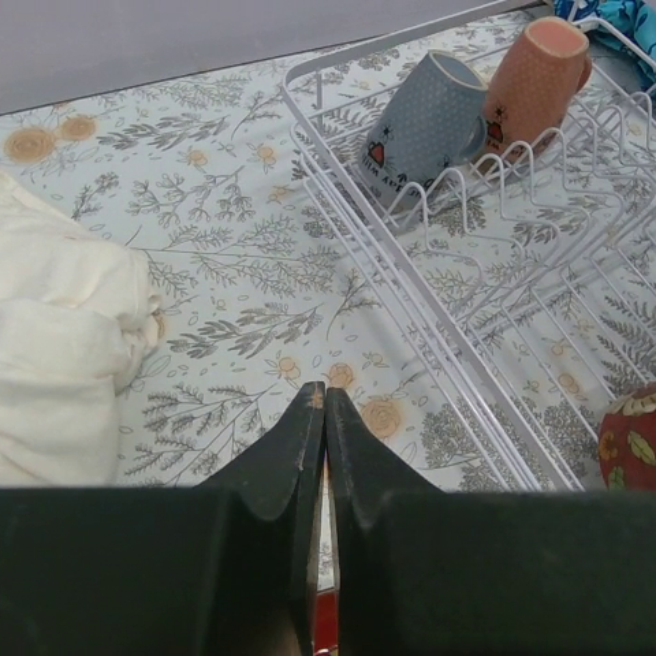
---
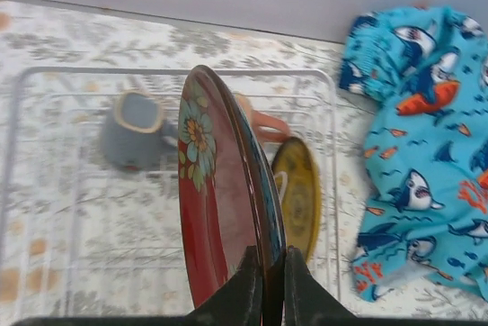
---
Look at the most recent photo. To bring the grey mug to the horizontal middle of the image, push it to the right.
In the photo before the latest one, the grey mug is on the right.
